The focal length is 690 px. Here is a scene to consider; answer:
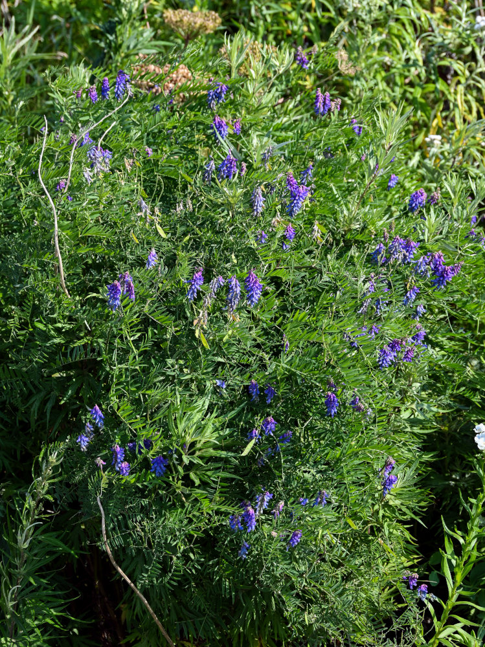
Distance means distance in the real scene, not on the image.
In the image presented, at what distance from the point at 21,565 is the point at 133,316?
0.88 m

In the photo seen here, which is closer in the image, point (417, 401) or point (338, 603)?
point (338, 603)

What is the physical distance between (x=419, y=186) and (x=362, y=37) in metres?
1.35

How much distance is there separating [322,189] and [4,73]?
1.76m

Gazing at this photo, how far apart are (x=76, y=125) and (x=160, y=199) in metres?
0.47

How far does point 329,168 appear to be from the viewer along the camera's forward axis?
2.94 meters

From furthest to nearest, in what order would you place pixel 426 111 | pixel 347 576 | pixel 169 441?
pixel 426 111
pixel 347 576
pixel 169 441

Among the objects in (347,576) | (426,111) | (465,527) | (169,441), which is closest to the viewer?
(169,441)

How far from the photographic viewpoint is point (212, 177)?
8.51ft

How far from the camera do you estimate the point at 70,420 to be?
2521mm

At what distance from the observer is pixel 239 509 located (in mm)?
2197

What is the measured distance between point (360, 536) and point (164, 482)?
31.6 inches

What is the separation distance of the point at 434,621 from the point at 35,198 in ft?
6.99

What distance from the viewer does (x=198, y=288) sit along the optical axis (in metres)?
2.20

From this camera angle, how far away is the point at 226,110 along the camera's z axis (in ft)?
9.82

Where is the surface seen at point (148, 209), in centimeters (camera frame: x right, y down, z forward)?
(-33, -40, 239)

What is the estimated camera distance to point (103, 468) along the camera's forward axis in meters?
2.31

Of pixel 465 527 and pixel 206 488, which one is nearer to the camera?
pixel 206 488

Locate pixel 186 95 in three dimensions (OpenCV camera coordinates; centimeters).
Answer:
(-27, -112, 337)

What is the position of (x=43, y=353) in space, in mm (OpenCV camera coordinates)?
(-674, 102, 2324)

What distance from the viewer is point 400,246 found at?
2.55 metres

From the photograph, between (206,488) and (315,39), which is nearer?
(206,488)

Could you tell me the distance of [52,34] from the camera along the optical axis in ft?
17.3
